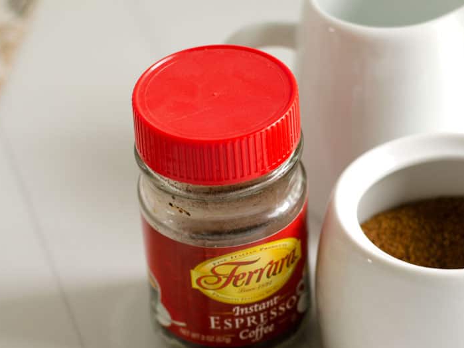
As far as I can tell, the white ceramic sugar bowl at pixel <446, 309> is 49.1 cm from the camera.
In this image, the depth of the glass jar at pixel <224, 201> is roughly 50.8 cm.
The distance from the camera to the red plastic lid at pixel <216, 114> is 49.3 cm.
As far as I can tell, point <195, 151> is 48.3 cm from the camera.
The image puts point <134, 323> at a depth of 58.3 cm.
